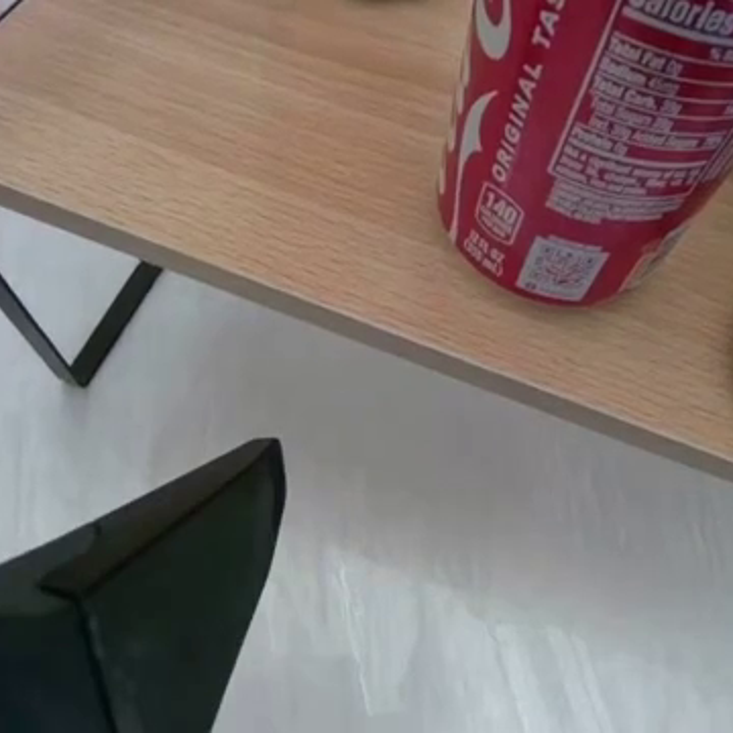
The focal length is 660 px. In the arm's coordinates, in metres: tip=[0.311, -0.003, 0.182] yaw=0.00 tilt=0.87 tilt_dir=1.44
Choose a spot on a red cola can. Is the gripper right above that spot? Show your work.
Red cola can: at (615, 94)
Spot straight below the gripper: (420, 627)
Offset right in the image ~ 0.013 m
Offset up in the image ~ 0.062 m
Image right, in the arm's axes = (cos(yaw), sin(yaw)) = (cos(0.00), sin(0.00)) = (1.000, 0.000)
Image up, in the arm's axes = (-sin(yaw), cos(yaw)) = (0.000, 1.000)
Move = offset right * image right + offset up * image up = 0.013 * (1.000, 0.000) + 0.062 * (0.000, 1.000) = (0.013, 0.062) m
New position = tip + move = (0.311, -0.003) + (0.013, 0.062) = (0.324, 0.059) m
Length of the move = sqrt(0.013**2 + 0.062**2) = 0.063 m
Lined up (within 0.02 m)? 0.063 >= 0.02, so no
